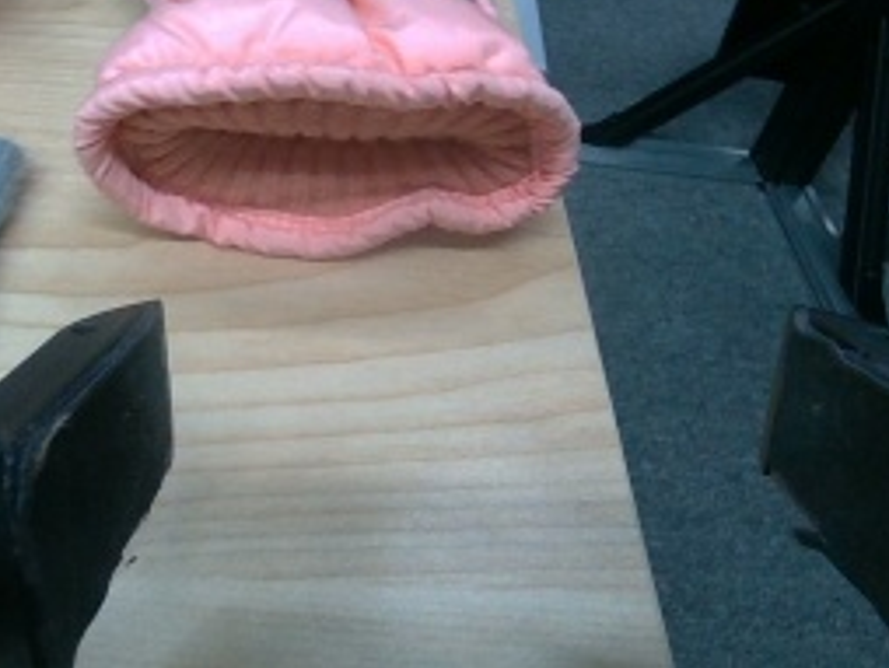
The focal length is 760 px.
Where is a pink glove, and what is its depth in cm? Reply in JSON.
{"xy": [323, 110], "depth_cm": 14.6}
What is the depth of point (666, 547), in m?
0.806
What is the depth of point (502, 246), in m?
0.179
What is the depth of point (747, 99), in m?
1.431
